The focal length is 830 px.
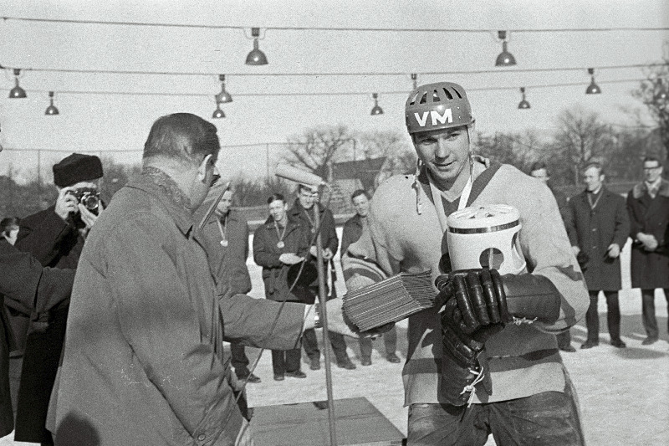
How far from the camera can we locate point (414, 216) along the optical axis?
353 centimetres

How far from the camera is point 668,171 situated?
26.4 metres

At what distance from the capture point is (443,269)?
3428mm

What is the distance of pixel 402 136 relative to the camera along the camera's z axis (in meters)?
23.5

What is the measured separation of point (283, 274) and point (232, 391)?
6357mm

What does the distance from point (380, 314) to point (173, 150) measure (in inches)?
43.2

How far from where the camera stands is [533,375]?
10.9 ft

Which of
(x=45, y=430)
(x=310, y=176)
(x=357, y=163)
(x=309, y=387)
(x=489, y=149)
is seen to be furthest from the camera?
(x=489, y=149)

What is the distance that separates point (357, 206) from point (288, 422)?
490 centimetres

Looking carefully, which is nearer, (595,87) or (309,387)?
(309,387)

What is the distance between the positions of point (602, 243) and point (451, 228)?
717cm

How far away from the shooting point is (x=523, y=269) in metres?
3.24

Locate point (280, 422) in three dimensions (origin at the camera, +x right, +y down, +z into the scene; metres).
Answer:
(-0.36, 1.35, 5.60)

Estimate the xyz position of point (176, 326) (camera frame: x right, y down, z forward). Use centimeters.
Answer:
(-50, 33, 262)

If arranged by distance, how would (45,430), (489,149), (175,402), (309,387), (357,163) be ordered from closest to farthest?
(175,402)
(45,430)
(309,387)
(357,163)
(489,149)

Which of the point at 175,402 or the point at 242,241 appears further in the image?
the point at 242,241

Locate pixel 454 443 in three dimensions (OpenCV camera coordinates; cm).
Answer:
(49, 90, 340)

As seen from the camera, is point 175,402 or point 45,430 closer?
point 175,402

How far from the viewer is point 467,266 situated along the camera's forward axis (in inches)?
123

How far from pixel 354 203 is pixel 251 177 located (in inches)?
441

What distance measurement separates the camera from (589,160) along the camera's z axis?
29.9 m

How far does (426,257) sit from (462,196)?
0.97ft

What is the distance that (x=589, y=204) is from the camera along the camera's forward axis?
9.92 metres
